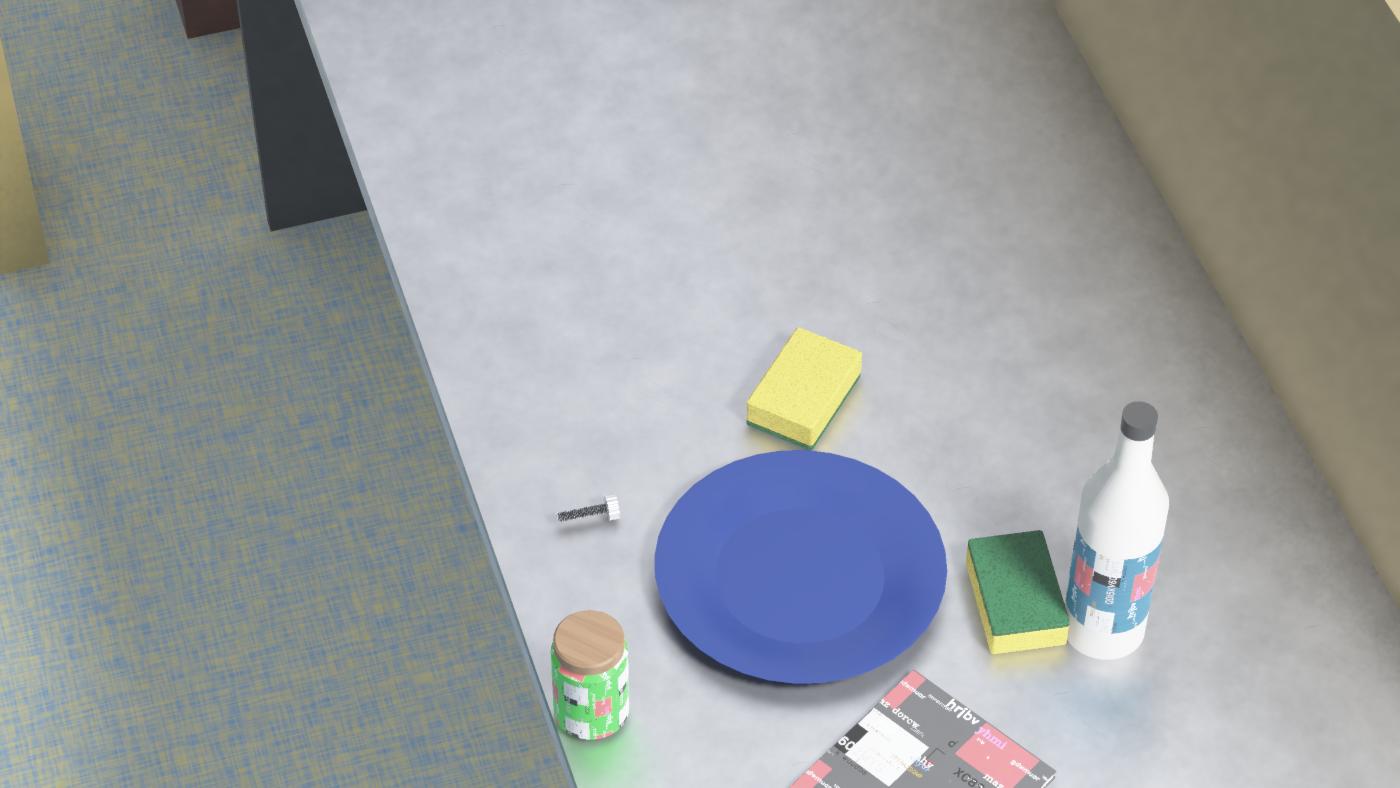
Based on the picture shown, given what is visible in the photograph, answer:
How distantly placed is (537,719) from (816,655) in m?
0.987

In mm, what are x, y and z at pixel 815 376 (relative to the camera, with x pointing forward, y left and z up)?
(3085, -111, 17)

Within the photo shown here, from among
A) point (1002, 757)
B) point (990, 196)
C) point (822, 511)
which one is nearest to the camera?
point (1002, 757)

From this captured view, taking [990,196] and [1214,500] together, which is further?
[990,196]

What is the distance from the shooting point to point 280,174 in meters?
4.269

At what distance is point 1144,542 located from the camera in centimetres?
278.8

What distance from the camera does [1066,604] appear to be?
290.8 centimetres

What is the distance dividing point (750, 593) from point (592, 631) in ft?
0.710

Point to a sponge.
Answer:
[804, 388]

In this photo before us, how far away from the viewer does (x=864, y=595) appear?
295.5 centimetres

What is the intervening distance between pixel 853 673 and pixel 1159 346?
51.7cm

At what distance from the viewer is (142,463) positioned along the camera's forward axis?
4.082 m

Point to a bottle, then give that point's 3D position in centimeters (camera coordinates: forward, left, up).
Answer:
(1118, 544), at (278.6, -36.3, -13.1)

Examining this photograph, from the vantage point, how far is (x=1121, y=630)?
9.457 feet

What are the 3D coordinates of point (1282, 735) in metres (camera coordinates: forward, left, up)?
(2.863, -0.519, -0.304)

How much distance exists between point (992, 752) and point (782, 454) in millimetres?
376

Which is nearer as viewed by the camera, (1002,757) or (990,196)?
(1002,757)

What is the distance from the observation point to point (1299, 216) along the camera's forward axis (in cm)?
296.5

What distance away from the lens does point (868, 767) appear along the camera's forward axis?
2.826 metres
